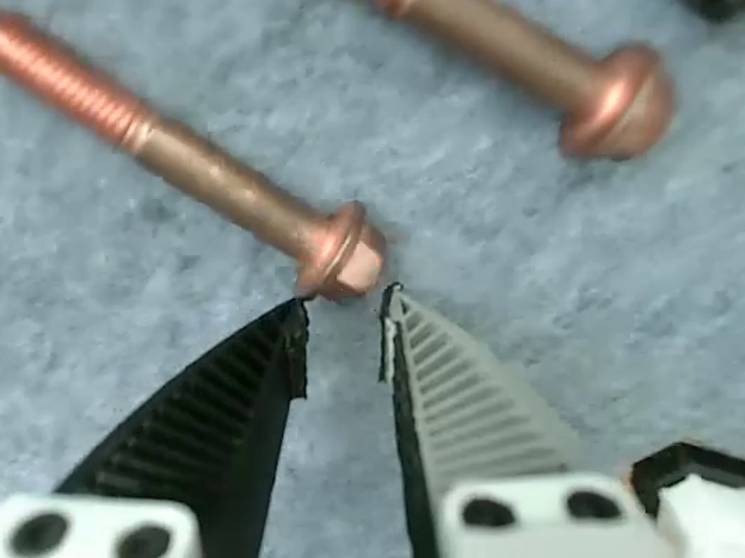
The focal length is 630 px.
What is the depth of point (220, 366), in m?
0.107
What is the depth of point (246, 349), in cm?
11.1
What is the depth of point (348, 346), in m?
0.138
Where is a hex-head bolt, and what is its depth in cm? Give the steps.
Pixel: (337, 248)
Edge pixels: (5, 10), (375, 283)
Size in the image = √((375 - 5)² + (283 - 10)²) = 460 px
Physical size ≈ 7.7 cm
Distance from the camera = focal length × physical size / size in the image = 630 × 7.7 / 460 = 10.5 cm
